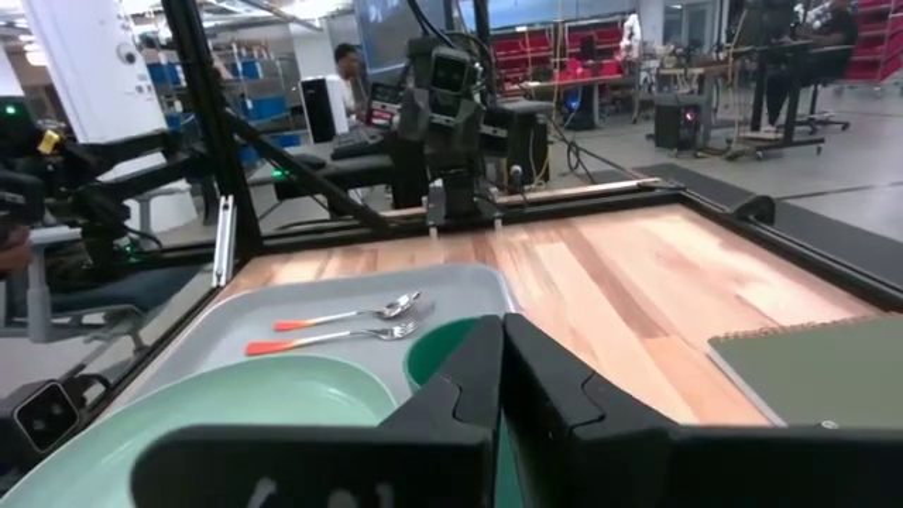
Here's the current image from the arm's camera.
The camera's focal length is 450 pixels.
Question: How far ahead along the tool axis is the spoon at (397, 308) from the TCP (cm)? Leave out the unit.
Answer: 38.9

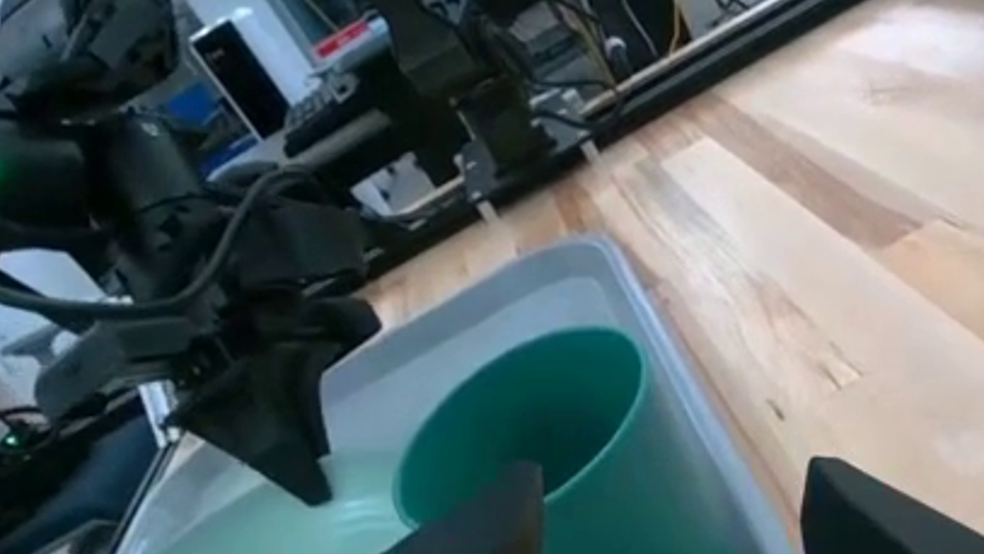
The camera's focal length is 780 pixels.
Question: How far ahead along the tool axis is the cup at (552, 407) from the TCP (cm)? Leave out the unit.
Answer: 14.3

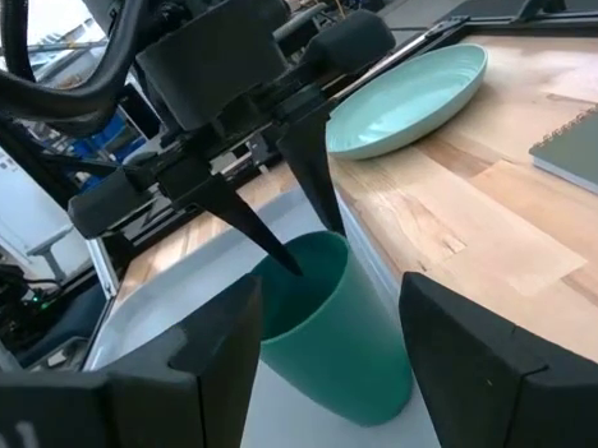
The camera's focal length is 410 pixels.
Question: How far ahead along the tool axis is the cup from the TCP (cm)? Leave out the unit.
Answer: 7.6

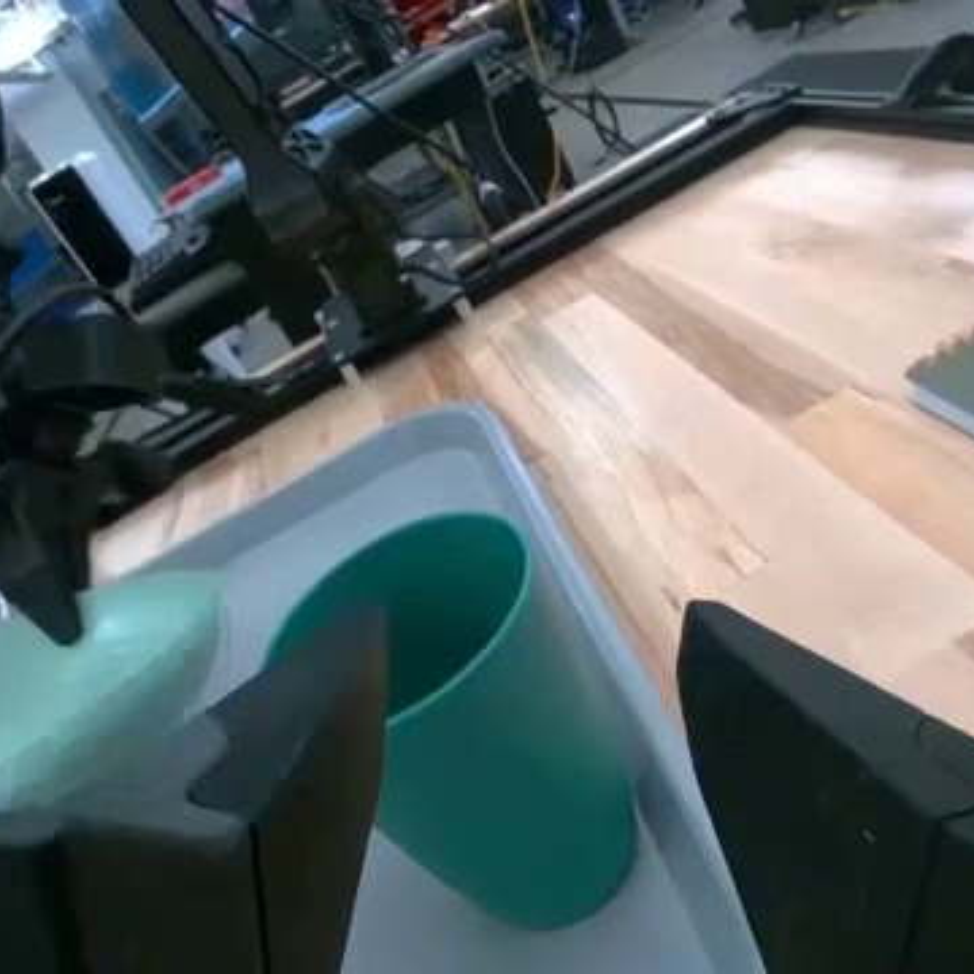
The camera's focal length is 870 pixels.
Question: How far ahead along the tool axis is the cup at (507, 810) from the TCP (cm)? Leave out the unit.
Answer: 7.8

